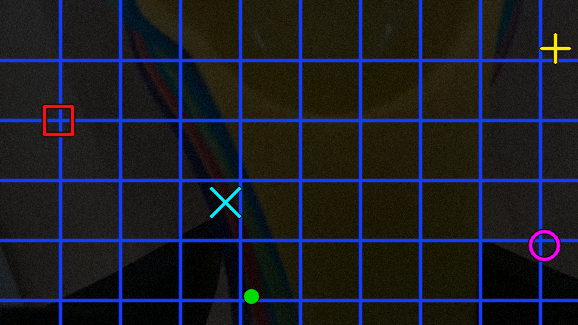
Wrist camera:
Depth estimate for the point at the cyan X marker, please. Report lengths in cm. The camera is 7.2 centimeters from the point at the cyan X marker.
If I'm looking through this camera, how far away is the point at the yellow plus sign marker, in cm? Maybe 12.4 centimeters.
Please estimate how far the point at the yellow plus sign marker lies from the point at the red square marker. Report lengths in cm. Somewhere around 18.3 centimeters.
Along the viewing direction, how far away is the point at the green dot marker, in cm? I'd estimate 7.5 centimeters.
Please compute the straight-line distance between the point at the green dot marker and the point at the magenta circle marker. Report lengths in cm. Close to 11.8 centimeters.
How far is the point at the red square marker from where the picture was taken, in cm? It's about 13.3 centimeters away.
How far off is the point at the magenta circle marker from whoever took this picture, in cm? The point at the magenta circle marker sits about 13.0 centimeters away.
